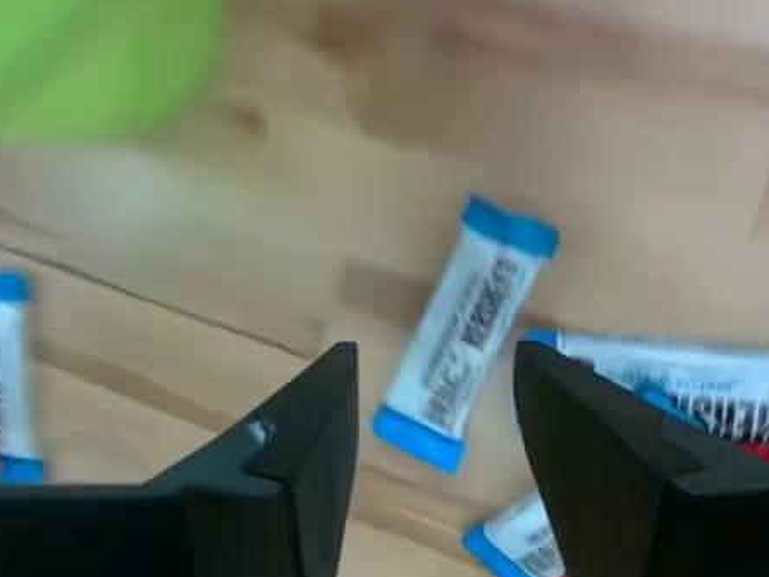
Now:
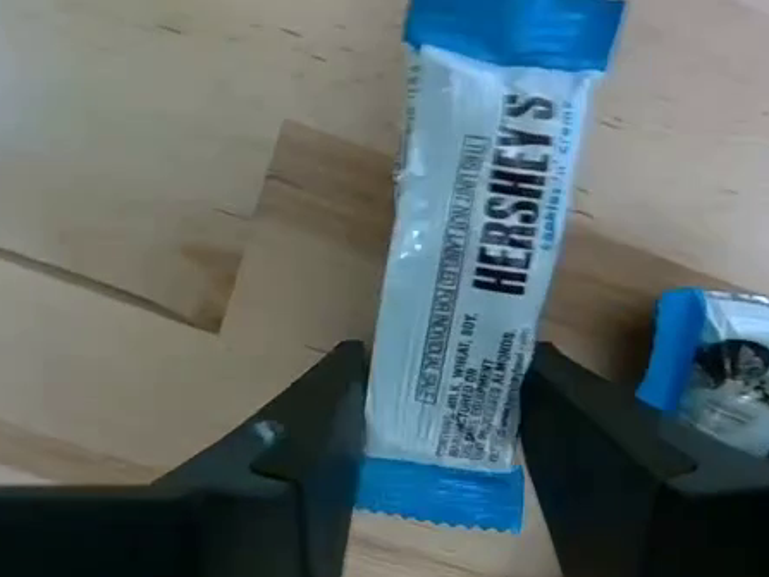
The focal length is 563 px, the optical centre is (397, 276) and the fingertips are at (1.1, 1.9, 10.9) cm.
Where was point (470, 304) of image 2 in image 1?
[456, 347]
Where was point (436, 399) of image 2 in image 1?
[429, 388]
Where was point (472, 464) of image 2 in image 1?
[436, 426]
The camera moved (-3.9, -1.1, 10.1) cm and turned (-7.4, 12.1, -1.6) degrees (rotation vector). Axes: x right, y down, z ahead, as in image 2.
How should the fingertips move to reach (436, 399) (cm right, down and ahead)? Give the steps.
In image 1: (429, 388)
Lens distortion: small
With the camera's turn undone = (429, 388) rotated by (7.4, -12.1, 1.6) degrees = (308, 314)
Disparity in x = 308 - 436 = -128 px
Pixels from centre = 308 - 397 = -89 px
Depth = (focal length · move right - pixels from centre · move ahead) / disparity = (563 · (-3.9) - (-89) · 10.1) / (-128) = (-2195.7 - (-898.9)) / (-128) = -1296.8 / (-128) = 10.1 cm
Right of the camera = (x - centre x) · depth / focal length = (436 - 397) · 10.1 / 563 = 0.7 cm
Down from the camera = (y - centre y) · depth / focal length = (399 - 276) · 10.1 / 563 = 2.2 cm
Offset = (right, down, depth) - fingertips = (0.7, 2.2, 10.1) - (1.1, 1.9, 10.9) = (-0.4, 0.3, -0.8) cm
Between the fingers? yes
